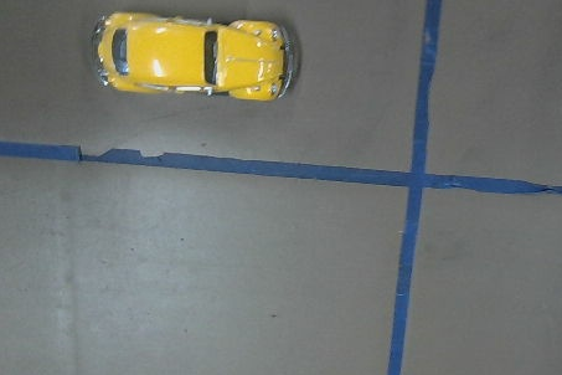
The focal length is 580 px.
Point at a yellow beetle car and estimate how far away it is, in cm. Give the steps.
Position in the image: (144, 52)
Edge pixels: (93, 49), (293, 63)
Size in pixels = √((293 - 93)² + (63 - 49)²) = 200 px
Real size ≈ 12.3 cm
Depth = focal length · real size / size in pixels = 580 · 12.3 / 200 = 35.7 cm
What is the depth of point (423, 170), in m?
0.397
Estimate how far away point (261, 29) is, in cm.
35.4
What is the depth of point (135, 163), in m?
0.400
